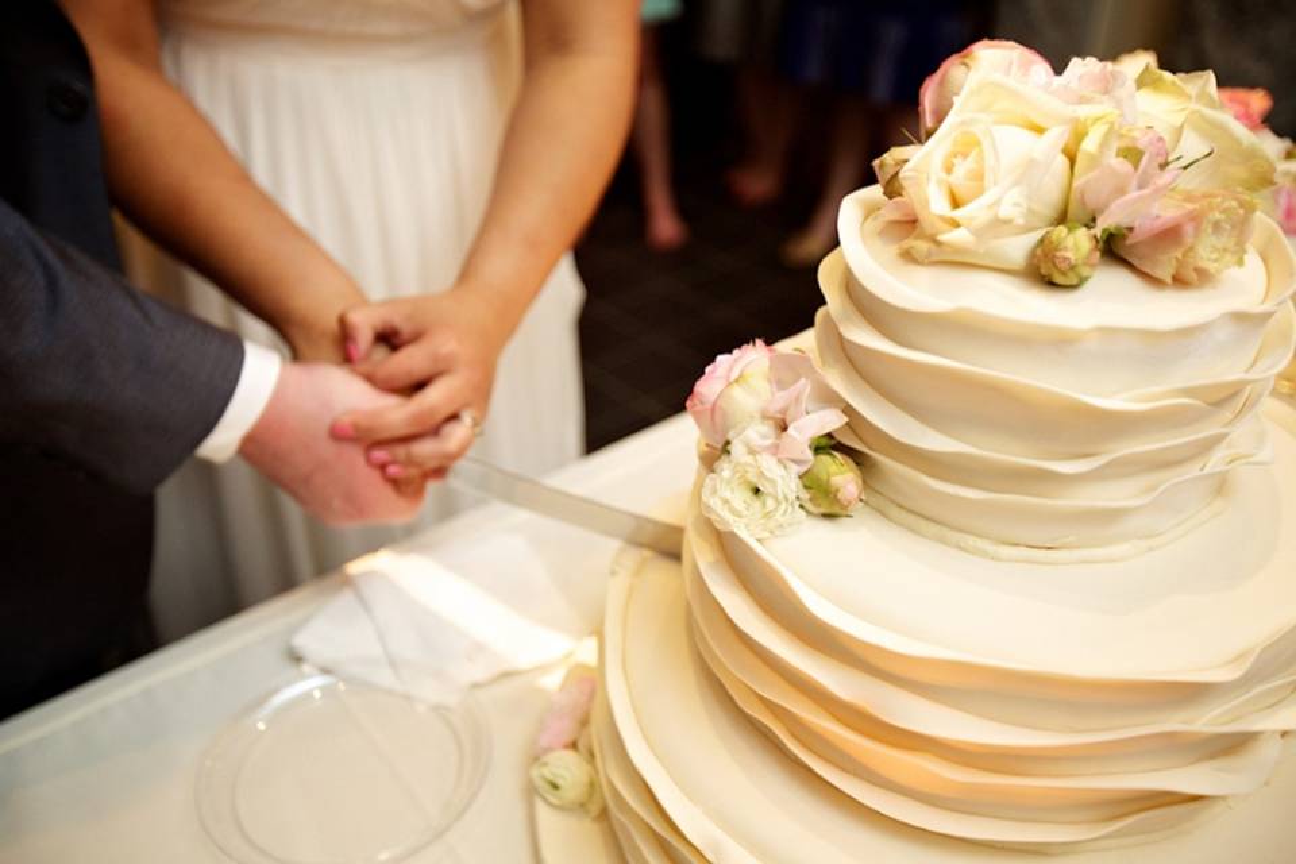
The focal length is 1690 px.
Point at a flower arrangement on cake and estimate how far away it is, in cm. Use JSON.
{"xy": [1075, 168], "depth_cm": 69.3}
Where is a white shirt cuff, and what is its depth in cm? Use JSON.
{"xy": [243, 402], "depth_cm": 89.3}
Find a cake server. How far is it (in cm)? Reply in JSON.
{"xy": [566, 505], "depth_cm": 92.2}
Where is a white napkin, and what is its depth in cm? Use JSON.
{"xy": [443, 618], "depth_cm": 92.5}
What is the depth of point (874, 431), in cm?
72.0
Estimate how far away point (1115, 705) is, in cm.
67.2
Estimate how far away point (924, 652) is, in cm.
66.9
